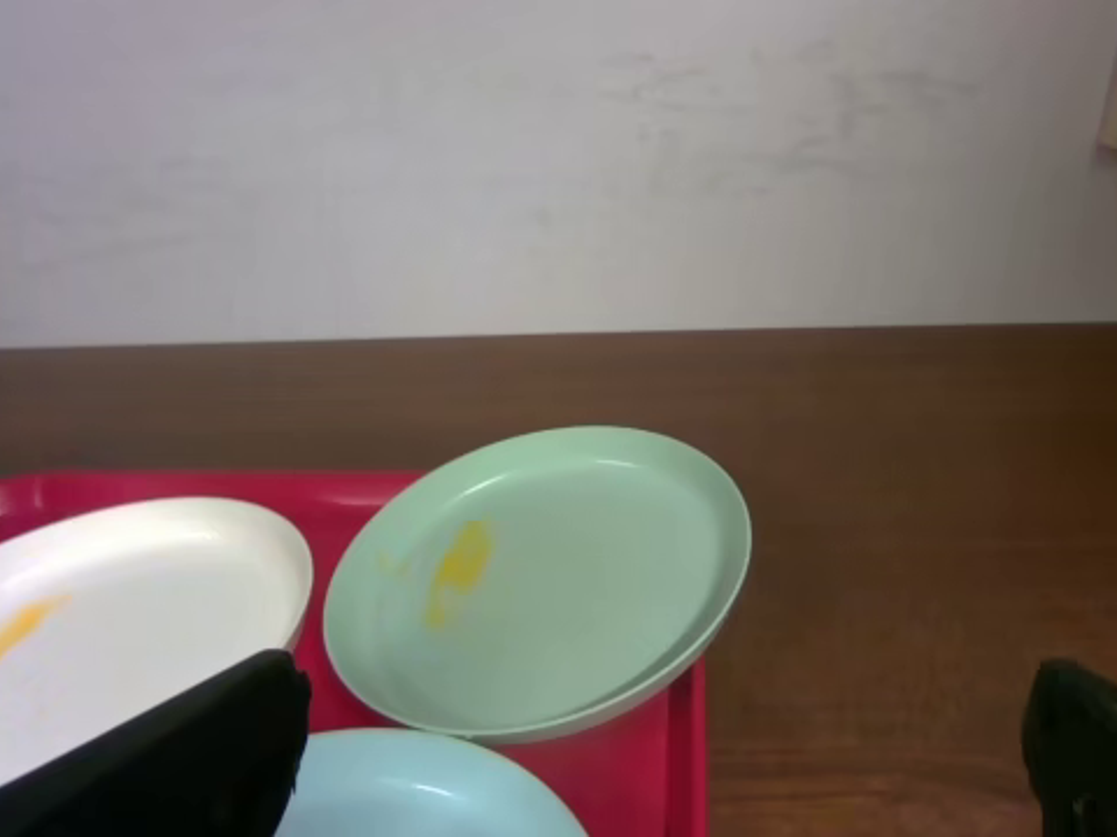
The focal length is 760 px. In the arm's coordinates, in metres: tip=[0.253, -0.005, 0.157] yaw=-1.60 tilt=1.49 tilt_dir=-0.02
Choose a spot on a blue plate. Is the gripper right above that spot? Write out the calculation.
Blue plate: at (427, 789)
Going straight down, the gripper lands: below the picture
Offset right in the picture: about -0.086 m
Offset up in the picture: about 0.095 m
Picture right, in the arm's axes = (cos(yaw), sin(yaw)) = (cos(-1.60), sin(-1.60)) = (-0.029, -1.000)
Picture up, in the arm's axes = (-sin(yaw), cos(yaw)) = (1.000, -0.029)
Move = offset right * picture right + offset up * picture up = -0.086 * (-0.029, -1.000) + 0.095 * (1.000, -0.029) = (0.097, 0.083) m
Target = tip + move = (0.253, -0.005) + (0.097, 0.083) = (0.350, 0.078) m
Length of the move = sqrt(0.097^2 + 0.083^2) = 0.128 m
Lined up (within 0.02 m)? 0.128 >= 0.02, so no
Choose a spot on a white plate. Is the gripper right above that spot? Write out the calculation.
White plate: at (101, 607)
Going straight down, the gripper lands: below the picture
Offset right in the picture: about -0.267 m
Offset up in the picture: about 0.190 m
Picture right, in the arm's axes = (cos(yaw), sin(yaw)) = (cos(-1.60), sin(-1.60)) = (-0.029, -1.000)
Picture up, in the arm's axes = (-sin(yaw), cos(yaw)) = (1.000, -0.029)
Move = offset right * picture right + offset up * picture up = -0.267 * (-0.029, -1.000) + 0.190 * (1.000, -0.029) = (0.198, 0.261) m
Target = tip + move = (0.253, -0.005) + (0.198, 0.261) = (0.451, 0.256) m
Length of the move = sqrt(0.198^2 + 0.261^2) = 0.328 m
Lined up (within 0.02 m)? 0.328 >= 0.02, so no
